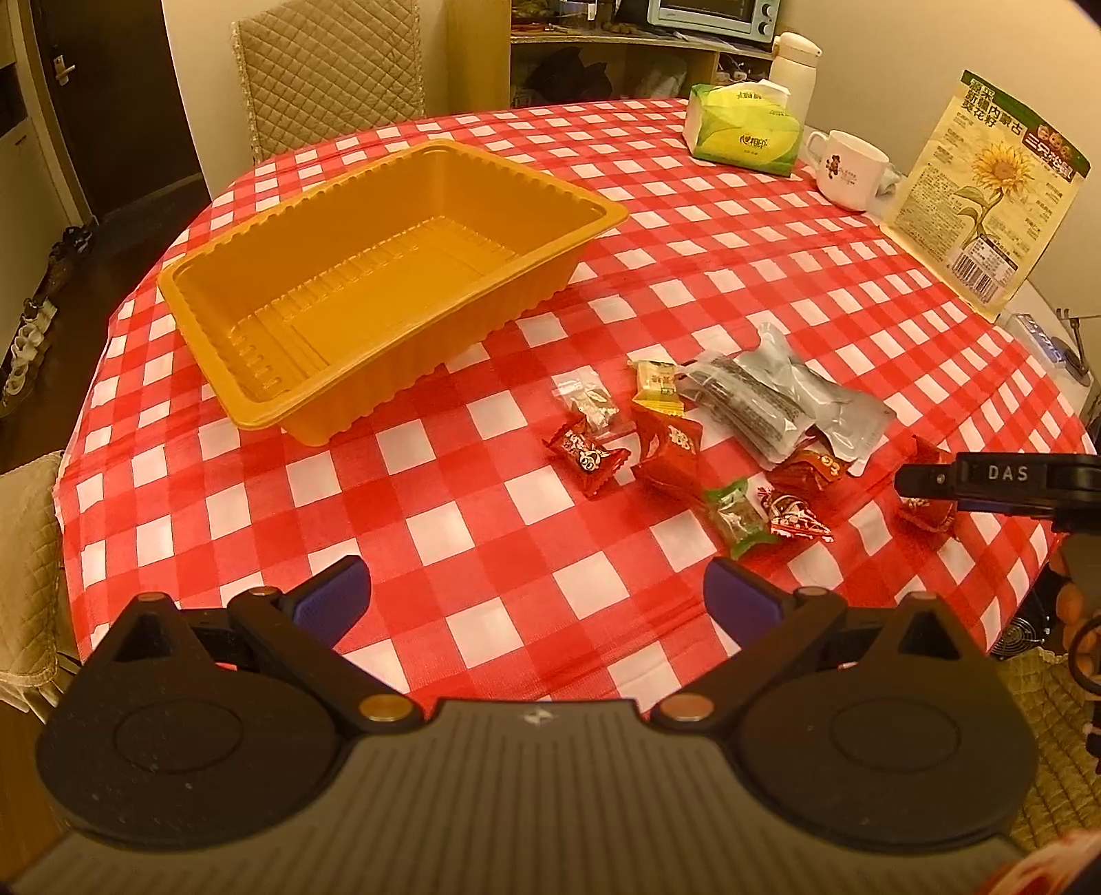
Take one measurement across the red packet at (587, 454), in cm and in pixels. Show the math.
Actual span ~ 3.6 cm
Edges: (560, 429), (611, 477)
Span in the image = sqrt((611 - 560)**2 + (477 - 429)**2) = 70 px
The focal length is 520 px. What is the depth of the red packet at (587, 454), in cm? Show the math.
Distance = focal length * actual span / span in the image = 520 * 3.6 / 70 = 26.7 cm
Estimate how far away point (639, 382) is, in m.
0.30
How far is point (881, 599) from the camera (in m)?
0.23
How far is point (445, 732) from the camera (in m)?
0.06
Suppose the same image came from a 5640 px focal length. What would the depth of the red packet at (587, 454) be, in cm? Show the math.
Distance = focal length * actual span / span in the image = 5640 * 3.6 / 70 = 290.1 cm
